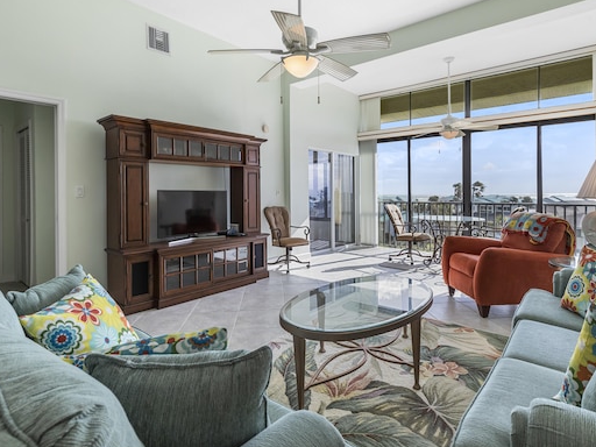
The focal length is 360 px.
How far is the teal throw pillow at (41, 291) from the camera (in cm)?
145.9
